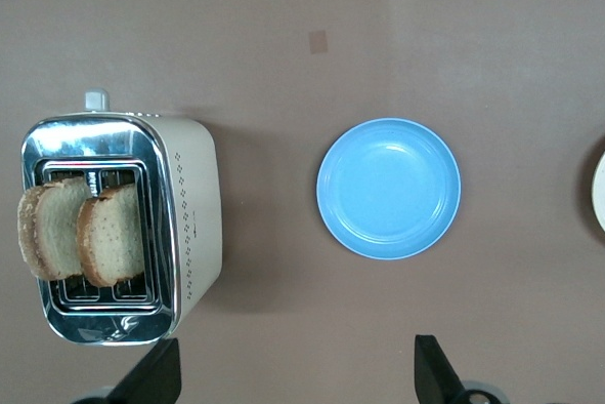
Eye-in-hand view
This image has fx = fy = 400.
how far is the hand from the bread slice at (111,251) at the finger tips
about 30.9 cm
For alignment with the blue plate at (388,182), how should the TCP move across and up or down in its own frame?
10.0 cm to the right; 4.4 cm up
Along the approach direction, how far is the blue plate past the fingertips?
about 40.3 cm
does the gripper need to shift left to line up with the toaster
yes
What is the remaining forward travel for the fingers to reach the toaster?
about 24.4 cm
